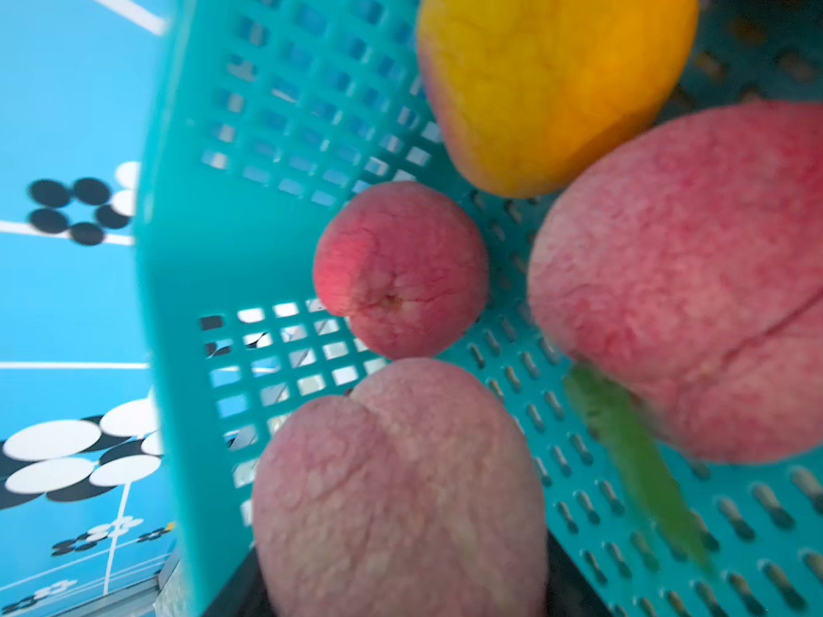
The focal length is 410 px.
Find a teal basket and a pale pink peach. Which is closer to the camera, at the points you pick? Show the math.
Teal basket: at (289, 80), depth ≈ 13.1 cm
Pale pink peach: at (399, 514), depth ≈ 6.6 cm
Depths: 6.6 < 13.1
Answer: pale pink peach
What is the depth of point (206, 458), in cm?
11.7
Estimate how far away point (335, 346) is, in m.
0.16
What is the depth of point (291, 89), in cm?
13.8
